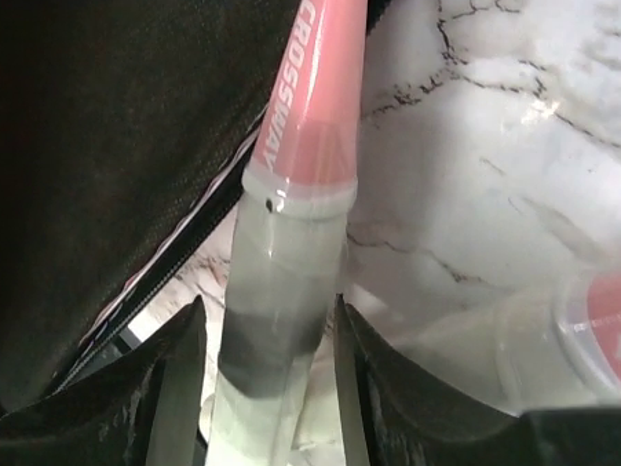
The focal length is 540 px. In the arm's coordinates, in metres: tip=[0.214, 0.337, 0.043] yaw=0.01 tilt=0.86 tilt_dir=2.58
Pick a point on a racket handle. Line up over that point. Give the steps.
Racket handle: at (295, 214)
Spot straight below the gripper: (269, 315)
Error right in the picture ≈ 0.021 m
Error up in the picture ≈ 0.040 m
Picture right, in the arm's axes = (cos(yaw), sin(yaw)) = (cos(0.01), sin(0.01)) = (1.000, 0.010)
Picture up, in the arm's axes = (-sin(yaw), cos(yaw)) = (-0.010, 1.000)
Move = error right × picture right + error up × picture up = 0.021 × (1.000, 0.010) + 0.040 × (-0.010, 1.000) = (0.021, 0.040) m
New position = tip + move = (0.214, 0.337) + (0.021, 0.040) = (0.235, 0.377) m
Distance to move = √(0.021² + 0.040²) = 0.045 m
Lined up before the move (within 0.02 m)? 0.045 ≥ 0.02, so no
